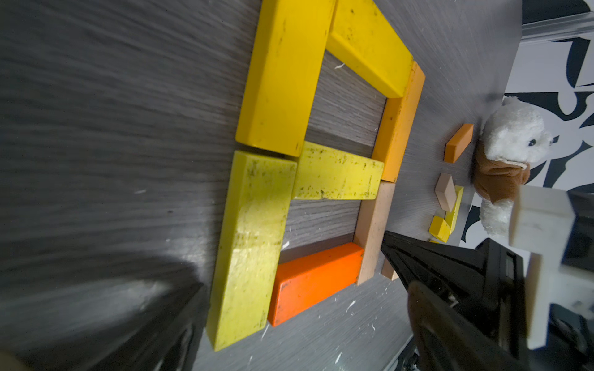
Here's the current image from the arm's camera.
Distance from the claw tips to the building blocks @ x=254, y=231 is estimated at 1.4 in.
